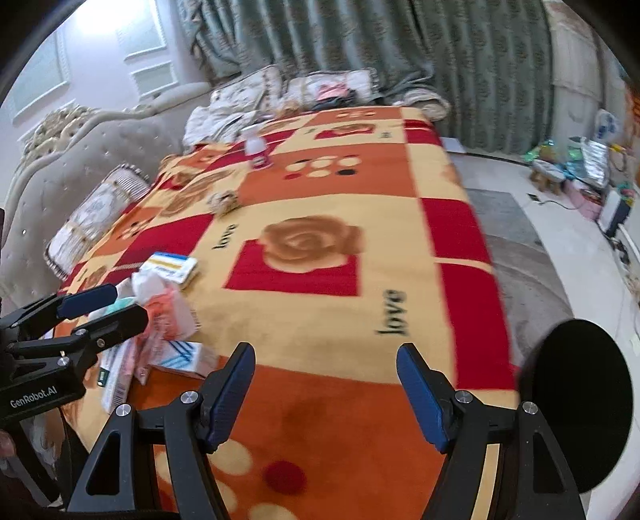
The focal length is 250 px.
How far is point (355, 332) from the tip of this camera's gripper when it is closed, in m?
0.081

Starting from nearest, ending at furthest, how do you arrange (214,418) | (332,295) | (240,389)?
(214,418)
(240,389)
(332,295)

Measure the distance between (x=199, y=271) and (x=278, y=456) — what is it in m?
0.251

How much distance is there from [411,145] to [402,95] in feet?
3.888

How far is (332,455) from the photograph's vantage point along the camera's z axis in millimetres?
144

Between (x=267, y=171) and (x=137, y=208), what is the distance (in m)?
0.613

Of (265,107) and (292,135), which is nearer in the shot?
(292,135)

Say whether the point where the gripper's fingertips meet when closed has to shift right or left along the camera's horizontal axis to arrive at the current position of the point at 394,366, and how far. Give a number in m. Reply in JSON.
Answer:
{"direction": "right", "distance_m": 0.055}

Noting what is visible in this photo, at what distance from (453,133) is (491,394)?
2.086 metres

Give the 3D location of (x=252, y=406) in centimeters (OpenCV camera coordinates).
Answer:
(-5.6, 9.8, 17.7)

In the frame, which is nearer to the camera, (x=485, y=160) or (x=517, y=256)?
(x=517, y=256)

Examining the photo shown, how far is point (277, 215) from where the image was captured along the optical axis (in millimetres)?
351

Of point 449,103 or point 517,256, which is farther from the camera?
point 449,103

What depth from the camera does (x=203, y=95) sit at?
1.442m

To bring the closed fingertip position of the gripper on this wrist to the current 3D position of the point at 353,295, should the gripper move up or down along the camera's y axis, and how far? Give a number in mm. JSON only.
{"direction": "up", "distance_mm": 26}

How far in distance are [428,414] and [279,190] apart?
40.8 centimetres

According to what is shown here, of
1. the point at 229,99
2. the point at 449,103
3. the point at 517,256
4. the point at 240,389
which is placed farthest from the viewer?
the point at 229,99

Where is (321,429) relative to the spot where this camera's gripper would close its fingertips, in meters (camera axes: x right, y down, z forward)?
(-0.002, 0.069, 0.029)

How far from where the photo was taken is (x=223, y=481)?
135 millimetres

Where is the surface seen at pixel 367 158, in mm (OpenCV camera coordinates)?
(89, -248, 435)

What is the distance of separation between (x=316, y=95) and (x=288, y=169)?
1.181m

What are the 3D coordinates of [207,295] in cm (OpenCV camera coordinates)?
(-13.6, 1.3, 27.1)

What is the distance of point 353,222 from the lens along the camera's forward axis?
30.3cm

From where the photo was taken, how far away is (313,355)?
0.199 meters

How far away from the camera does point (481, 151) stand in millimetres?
1487

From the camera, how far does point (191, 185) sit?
1.828 ft

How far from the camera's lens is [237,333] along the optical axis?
8.95 inches
